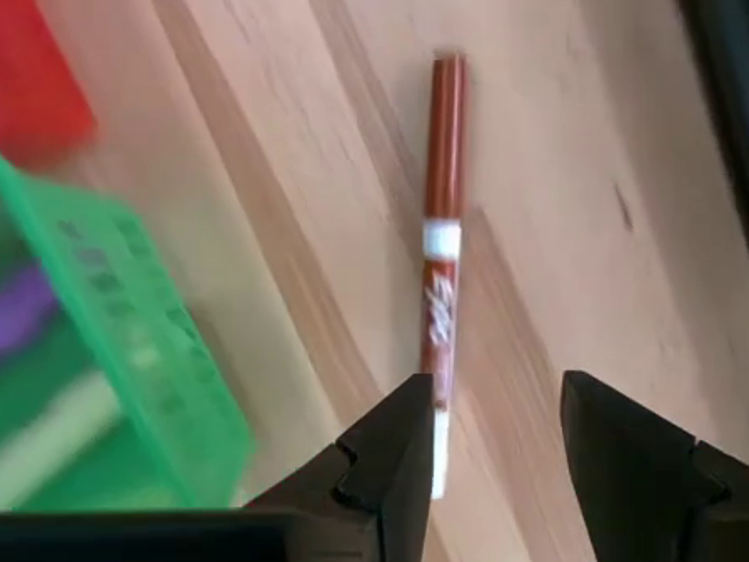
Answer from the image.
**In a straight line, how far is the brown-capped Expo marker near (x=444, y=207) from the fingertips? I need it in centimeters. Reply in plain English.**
Measured from the fingertips, the brown-capped Expo marker near (x=444, y=207) is 6.4 centimeters away.

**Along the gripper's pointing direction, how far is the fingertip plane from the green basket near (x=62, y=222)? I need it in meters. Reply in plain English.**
To be level with the green basket near (x=62, y=222), the gripper must still advance 0.025 meters.

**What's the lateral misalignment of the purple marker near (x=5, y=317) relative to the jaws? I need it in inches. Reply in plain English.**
To be in line with the purple marker near (x=5, y=317), the fingertips should slide 5.7 inches left.

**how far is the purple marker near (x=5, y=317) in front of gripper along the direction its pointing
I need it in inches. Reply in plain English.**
Measured along the approach axis, the fingertips are short of the purple marker near (x=5, y=317) by 2.0 inches.

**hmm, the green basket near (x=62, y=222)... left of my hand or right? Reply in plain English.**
Relative to the end effector, the green basket near (x=62, y=222) falls on the left.

